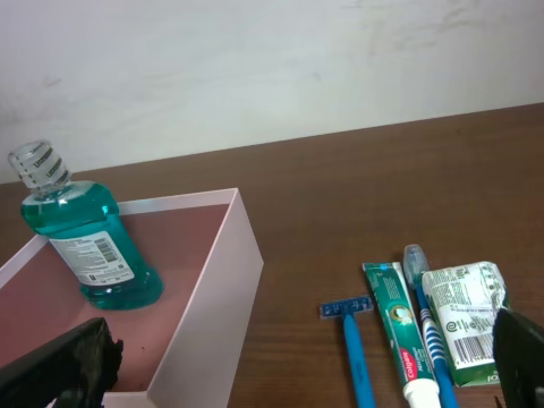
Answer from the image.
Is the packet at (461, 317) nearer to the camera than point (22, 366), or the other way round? Point (22, 366)
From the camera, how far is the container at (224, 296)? 27.6 centimeters
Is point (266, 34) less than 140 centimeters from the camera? Yes
